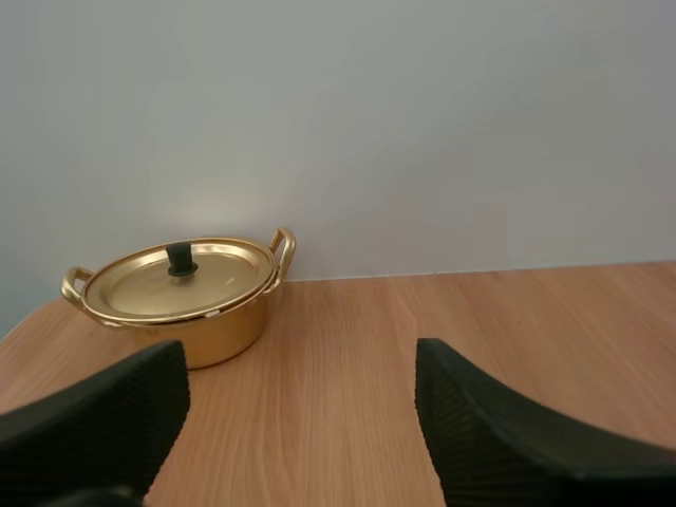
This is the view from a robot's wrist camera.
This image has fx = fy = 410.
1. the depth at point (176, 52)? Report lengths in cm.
38.3
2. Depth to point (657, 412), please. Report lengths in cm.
31.8
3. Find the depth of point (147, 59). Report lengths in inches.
15.2
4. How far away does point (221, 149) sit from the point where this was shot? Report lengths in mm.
431
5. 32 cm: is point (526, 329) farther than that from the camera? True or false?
True.
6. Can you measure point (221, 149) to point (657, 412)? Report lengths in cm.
45.5
